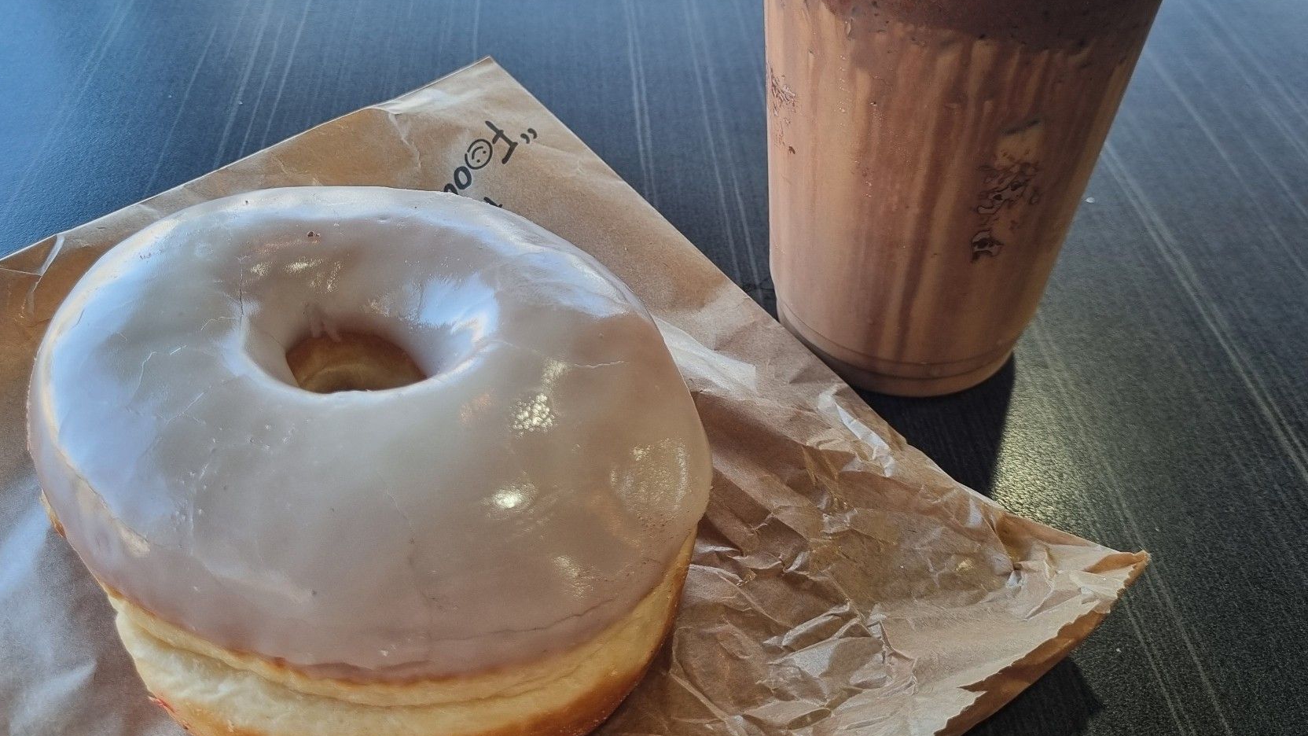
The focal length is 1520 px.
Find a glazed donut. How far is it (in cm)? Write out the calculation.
Pixel: (372, 481)
Opposite edges: (42, 340), (674, 609)
Apparent size = sqrt((674 - 42)**2 + (609 - 340)**2) = 687 px
Physical size ~ 11.6 cm
Depth = focal length * physical size / apparent size = 1520 * 11.6 / 687 = 25.7 cm
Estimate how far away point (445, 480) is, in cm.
24.8
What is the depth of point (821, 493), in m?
0.306
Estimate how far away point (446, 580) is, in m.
0.244
